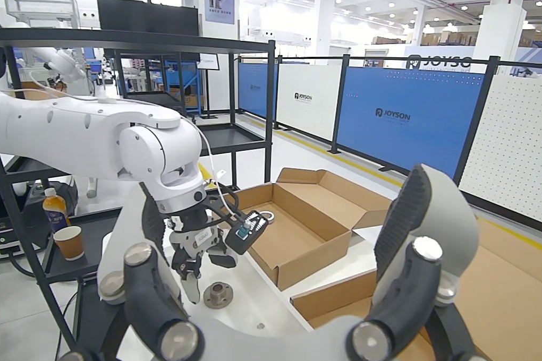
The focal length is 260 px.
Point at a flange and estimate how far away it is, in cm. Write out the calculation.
Position in the image: (219, 295)
Endpoints: (203, 295), (233, 295)
Apparent size = 233 - 203 = 30 px
Physical size ~ 5.2 cm
Depth = focal length * physical size / apparent size = 260 * 5.2 / 30 = 45.1 cm
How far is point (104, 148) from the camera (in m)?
0.336
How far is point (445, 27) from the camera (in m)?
5.775
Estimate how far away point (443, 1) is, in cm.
564.1
